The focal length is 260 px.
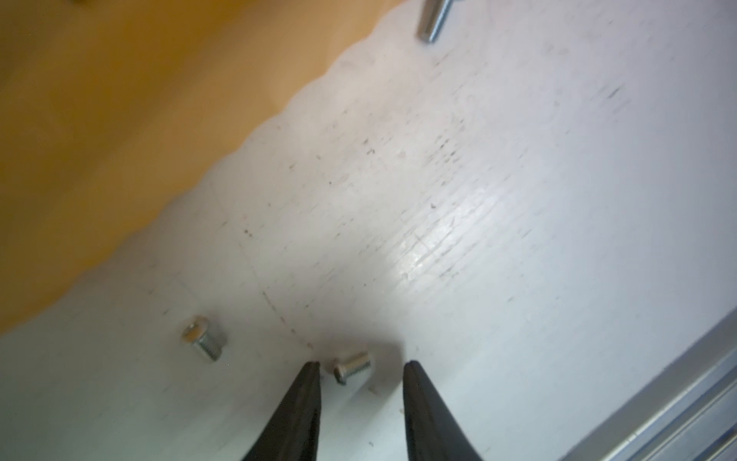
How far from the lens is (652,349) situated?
11.3 cm

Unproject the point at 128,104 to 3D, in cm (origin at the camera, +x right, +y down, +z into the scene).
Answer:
(-6.6, -3.2, 7.1)

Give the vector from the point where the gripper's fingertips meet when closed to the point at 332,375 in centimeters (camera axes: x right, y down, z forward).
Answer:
(-1.2, 0.1, 0.1)

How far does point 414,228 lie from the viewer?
0.090 metres

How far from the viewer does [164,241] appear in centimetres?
8.1

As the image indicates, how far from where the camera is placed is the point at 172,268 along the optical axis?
0.272ft

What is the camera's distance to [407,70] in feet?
0.265

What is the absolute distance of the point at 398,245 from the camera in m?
0.090

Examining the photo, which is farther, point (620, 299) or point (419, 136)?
point (620, 299)

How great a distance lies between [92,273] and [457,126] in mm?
124

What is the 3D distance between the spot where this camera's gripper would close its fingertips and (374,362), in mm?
5

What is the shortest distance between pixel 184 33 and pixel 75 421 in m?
0.124

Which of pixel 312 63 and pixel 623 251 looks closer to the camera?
pixel 312 63

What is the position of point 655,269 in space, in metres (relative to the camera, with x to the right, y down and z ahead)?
(0.119, 0.016, 0.105)

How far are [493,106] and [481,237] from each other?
42 mm

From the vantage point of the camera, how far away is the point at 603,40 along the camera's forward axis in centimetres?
8.6

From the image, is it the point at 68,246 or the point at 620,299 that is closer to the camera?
the point at 68,246

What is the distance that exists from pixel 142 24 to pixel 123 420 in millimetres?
118

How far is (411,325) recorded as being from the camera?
0.096 m

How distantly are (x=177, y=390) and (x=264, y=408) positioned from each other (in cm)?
3.0

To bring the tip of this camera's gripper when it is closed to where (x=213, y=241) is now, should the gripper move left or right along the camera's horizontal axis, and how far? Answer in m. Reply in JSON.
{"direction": "left", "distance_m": 0.048}

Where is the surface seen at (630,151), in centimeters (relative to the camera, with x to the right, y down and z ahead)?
(9.8, -2.6, 9.5)

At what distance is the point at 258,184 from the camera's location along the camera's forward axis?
3.21 inches

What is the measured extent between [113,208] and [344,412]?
100mm

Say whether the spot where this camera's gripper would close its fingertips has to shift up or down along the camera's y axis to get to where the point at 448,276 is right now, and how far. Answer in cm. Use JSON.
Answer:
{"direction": "up", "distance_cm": 3.3}
